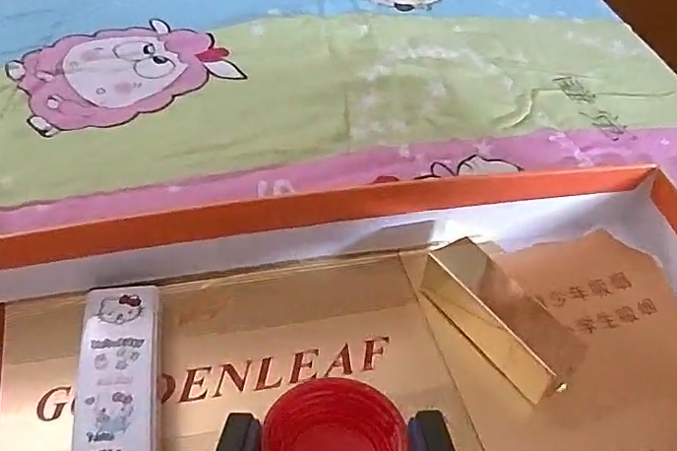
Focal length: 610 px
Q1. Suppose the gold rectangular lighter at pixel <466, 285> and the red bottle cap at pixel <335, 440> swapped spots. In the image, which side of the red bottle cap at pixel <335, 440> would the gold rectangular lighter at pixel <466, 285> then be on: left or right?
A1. left

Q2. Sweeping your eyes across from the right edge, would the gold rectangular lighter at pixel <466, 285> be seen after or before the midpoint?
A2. before

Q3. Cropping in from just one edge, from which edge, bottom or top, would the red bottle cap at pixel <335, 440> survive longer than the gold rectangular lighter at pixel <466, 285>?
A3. top

